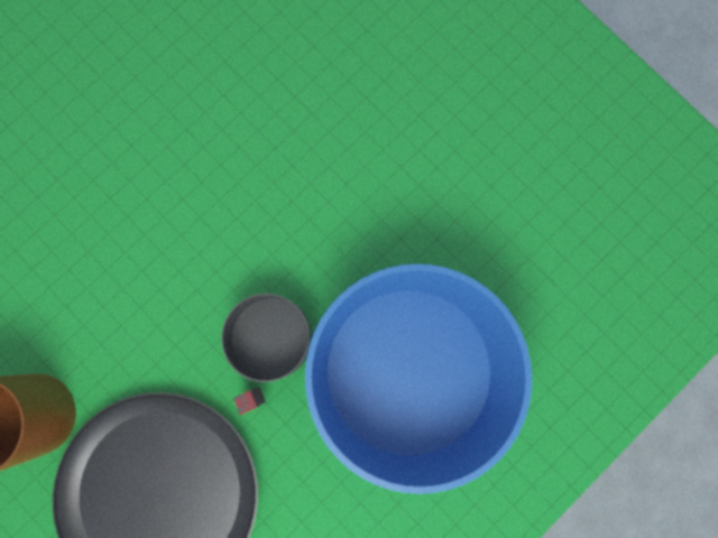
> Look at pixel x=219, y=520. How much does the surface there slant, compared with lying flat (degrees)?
0°
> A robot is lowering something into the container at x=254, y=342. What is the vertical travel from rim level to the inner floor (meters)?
0.040 meters
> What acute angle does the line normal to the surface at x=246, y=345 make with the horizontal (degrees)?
90°
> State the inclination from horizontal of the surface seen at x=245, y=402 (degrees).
0°
